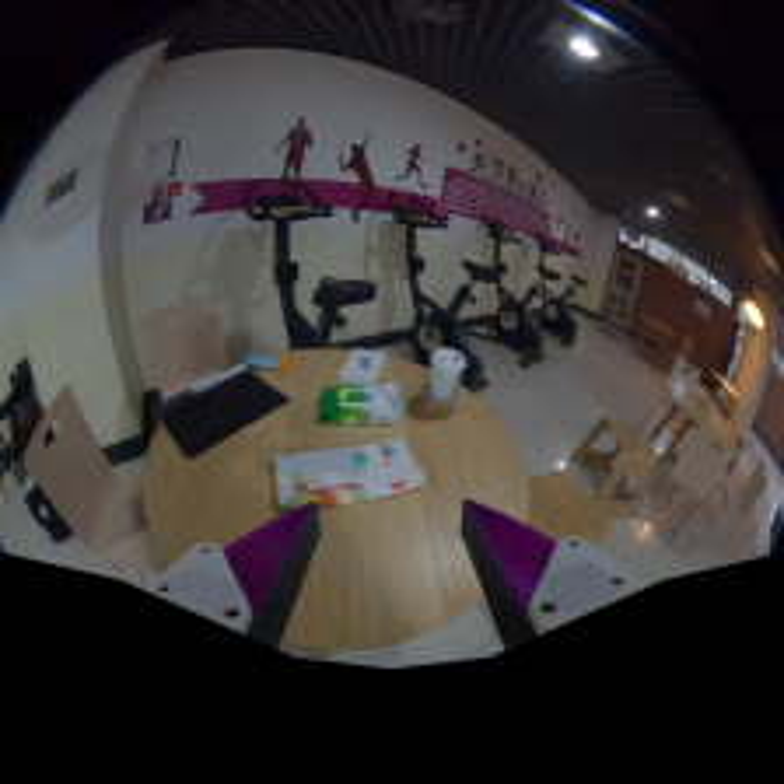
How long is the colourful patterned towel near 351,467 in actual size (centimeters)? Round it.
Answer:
27
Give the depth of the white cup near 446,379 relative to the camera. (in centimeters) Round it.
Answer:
77
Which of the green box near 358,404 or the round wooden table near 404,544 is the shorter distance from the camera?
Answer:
round wooden table
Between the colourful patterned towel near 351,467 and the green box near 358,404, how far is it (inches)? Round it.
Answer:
7
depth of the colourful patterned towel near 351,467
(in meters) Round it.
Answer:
0.60
